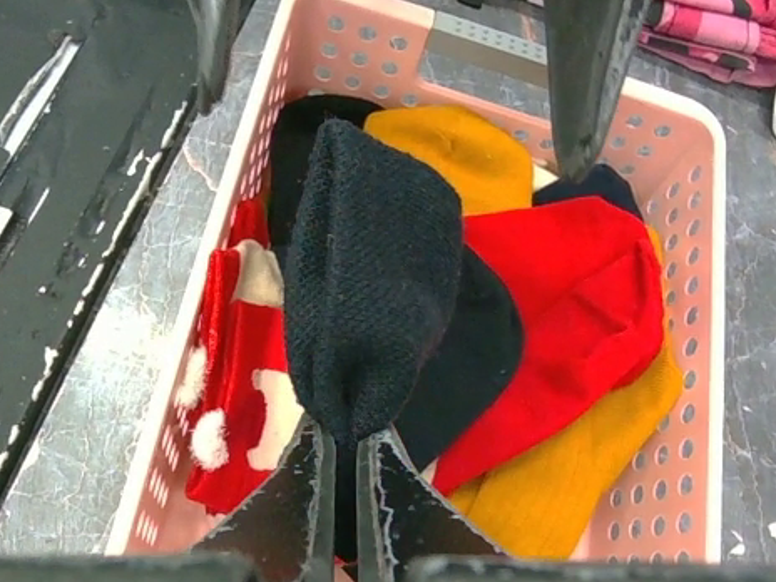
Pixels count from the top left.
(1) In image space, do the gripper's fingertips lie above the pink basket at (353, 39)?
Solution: No.
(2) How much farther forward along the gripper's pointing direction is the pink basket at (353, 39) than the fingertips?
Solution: That'd be 233 mm.
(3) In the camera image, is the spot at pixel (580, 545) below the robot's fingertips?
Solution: Yes.
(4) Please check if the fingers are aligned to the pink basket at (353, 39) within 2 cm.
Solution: no
